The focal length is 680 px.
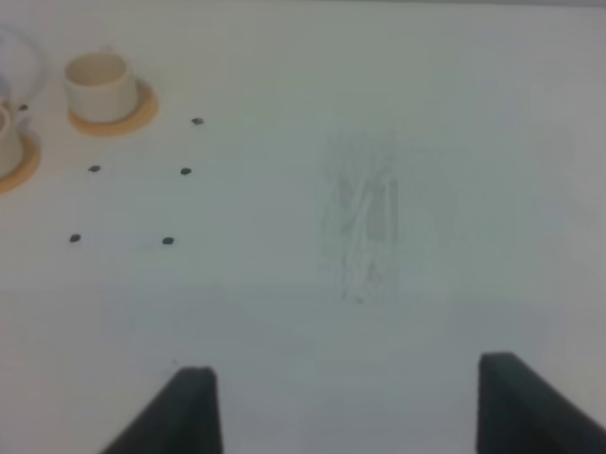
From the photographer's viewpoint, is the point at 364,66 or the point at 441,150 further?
the point at 364,66

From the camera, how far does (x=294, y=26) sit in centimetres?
65.4

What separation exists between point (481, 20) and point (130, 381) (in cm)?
47.4

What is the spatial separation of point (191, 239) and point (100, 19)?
313 mm

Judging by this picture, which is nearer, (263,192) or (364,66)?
(263,192)

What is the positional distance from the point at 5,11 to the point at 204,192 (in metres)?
0.34

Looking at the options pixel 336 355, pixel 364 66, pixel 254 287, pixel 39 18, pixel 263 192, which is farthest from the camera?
pixel 39 18

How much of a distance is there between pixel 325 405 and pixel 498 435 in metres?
0.29

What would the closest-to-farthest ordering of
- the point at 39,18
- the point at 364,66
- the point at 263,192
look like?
the point at 263,192, the point at 364,66, the point at 39,18

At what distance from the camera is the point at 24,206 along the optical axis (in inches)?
19.57

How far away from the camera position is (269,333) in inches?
16.40

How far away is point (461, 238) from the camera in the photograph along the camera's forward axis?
466 millimetres

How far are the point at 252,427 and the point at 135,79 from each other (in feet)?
1.15

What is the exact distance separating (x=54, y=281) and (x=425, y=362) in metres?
0.24

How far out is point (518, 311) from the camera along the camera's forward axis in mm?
424

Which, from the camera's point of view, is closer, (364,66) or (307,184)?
(307,184)

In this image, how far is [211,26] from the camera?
2.156 feet

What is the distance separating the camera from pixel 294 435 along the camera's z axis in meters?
0.37

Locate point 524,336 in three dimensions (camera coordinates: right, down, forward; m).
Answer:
(0.134, 0.066, 0.411)

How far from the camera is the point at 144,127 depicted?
0.56 m

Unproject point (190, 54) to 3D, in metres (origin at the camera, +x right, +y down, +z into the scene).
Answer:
(-0.103, -0.159, 0.625)

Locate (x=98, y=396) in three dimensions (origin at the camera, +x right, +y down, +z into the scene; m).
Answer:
(-0.116, 0.096, 0.390)

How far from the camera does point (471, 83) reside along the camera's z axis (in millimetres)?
586
